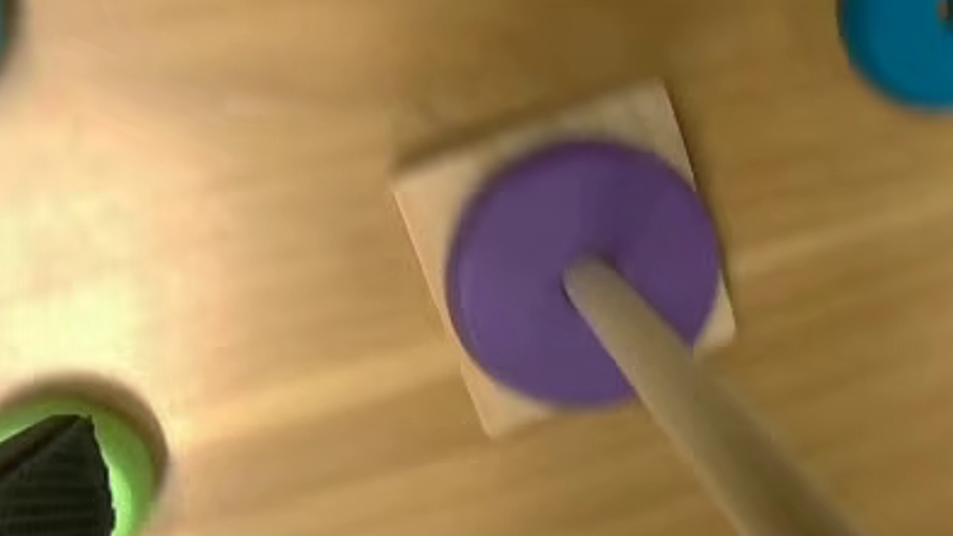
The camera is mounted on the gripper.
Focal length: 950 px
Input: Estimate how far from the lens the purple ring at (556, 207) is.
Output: ~254 mm
